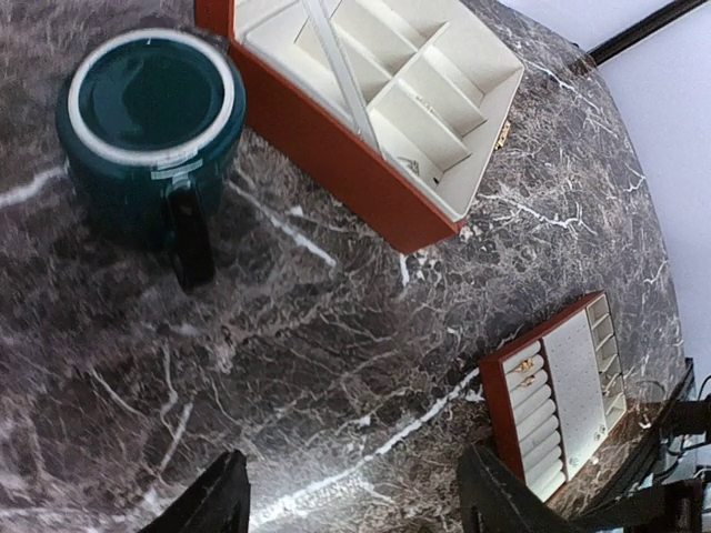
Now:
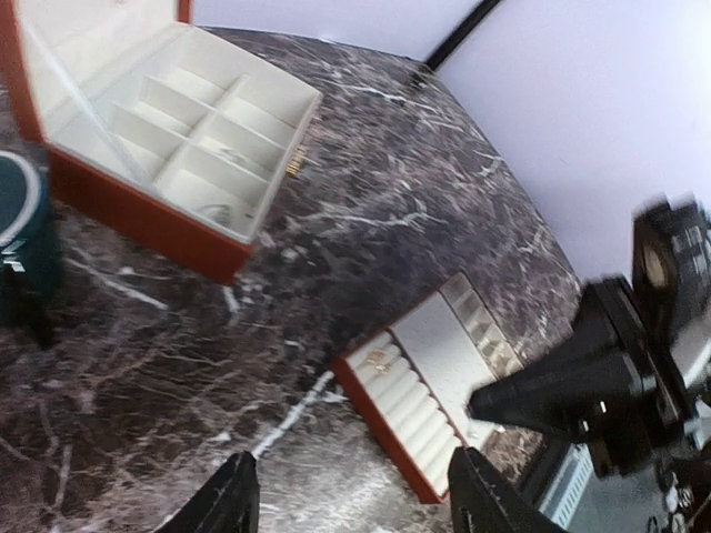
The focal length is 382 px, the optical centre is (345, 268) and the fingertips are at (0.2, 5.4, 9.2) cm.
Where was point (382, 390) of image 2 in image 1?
[521, 400]
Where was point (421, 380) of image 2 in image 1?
[552, 397]
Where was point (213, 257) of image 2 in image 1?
[408, 223]
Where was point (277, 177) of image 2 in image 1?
[487, 149]
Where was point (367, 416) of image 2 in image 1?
[497, 422]
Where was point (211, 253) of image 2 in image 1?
[408, 219]
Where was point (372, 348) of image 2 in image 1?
[524, 355]
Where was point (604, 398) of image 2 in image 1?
out of view
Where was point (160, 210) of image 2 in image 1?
[366, 155]
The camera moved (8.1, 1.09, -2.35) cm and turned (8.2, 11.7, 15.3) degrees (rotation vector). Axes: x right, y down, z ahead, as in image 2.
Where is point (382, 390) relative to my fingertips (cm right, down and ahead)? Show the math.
Match in image 1: (521, 400)
Lens distortion: too large to triangulate
Depth by eye: about 30.0 cm
Right of the camera: about 3.0 cm
Down from the camera: about 10.0 cm
Offset = (right, down, depth) - fingertips = (3.0, 10.0, 30.0) - (0.2, 5.4, 9.2) = (2.8, 4.6, 20.8) cm
Would closing now pinch that exact spot? no
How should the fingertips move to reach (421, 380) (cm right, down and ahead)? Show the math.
Match in image 1: (552, 397)
Lens distortion: too large to triangulate
Depth by eye: about 32.5 cm
Right of the camera: about 6.7 cm
Down from the camera: about 10.0 cm
Offset = (right, down, depth) - fingertips = (6.7, 10.0, 32.5) - (0.2, 5.4, 9.2) = (6.5, 4.6, 23.3) cm
Would closing now pinch that exact spot? no
